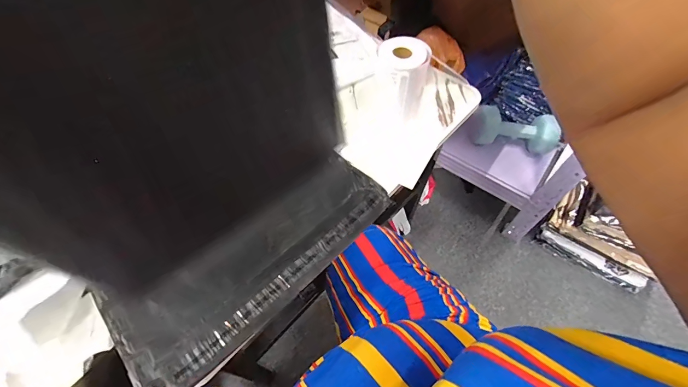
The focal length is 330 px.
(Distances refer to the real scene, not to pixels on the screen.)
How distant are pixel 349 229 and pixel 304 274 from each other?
0.078m

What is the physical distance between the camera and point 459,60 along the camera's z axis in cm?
99.8

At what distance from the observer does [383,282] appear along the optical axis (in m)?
0.471

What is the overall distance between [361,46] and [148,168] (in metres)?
0.417

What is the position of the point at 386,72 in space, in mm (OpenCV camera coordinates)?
(59, -167, 457)

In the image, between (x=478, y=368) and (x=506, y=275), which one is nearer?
(x=478, y=368)

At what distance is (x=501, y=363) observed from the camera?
0.211 meters

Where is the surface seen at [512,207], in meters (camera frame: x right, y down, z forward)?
(0.466, 0.039, 0.921)

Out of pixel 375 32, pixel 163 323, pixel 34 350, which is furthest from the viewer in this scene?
pixel 375 32

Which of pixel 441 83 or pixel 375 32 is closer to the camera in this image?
pixel 441 83

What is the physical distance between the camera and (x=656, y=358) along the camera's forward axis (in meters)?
0.173

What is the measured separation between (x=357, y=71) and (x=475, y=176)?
18.82 inches

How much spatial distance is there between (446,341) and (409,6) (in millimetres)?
1018

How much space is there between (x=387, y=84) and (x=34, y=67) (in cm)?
37.7

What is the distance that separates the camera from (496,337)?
0.782 feet

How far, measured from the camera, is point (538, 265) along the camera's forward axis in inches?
36.44

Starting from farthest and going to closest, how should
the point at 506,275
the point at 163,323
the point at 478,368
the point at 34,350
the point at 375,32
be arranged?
the point at 375,32
the point at 506,275
the point at 34,350
the point at 163,323
the point at 478,368

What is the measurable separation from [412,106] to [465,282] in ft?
1.971

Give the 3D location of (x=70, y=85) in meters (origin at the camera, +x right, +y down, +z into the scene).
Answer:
(-0.248, -0.098, 0.300)

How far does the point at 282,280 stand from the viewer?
384 mm

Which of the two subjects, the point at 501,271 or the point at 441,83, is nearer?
the point at 441,83

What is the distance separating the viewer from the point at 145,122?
0.349 metres

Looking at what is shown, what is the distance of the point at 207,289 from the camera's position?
1.239 feet
